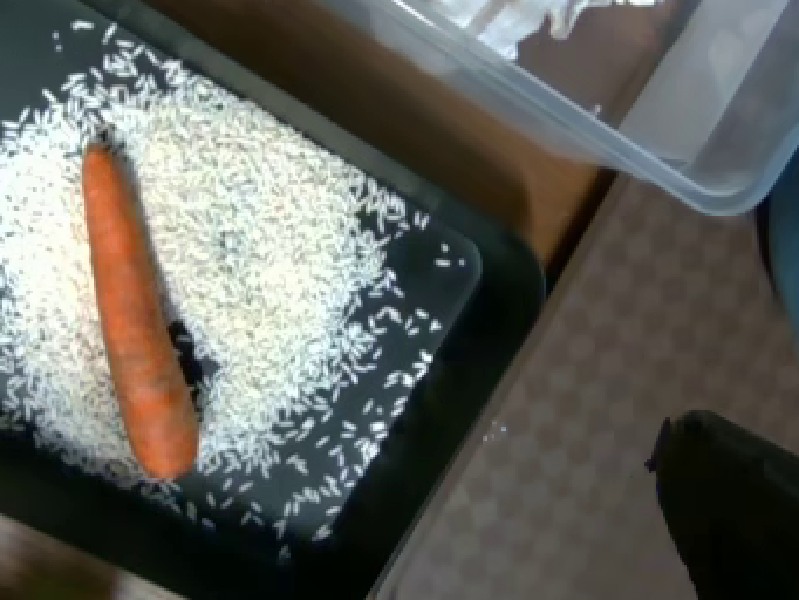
* **longest extent of the orange carrot:** 0.132 m.
* **required jaw opening for the orange carrot:** 0.022 m.
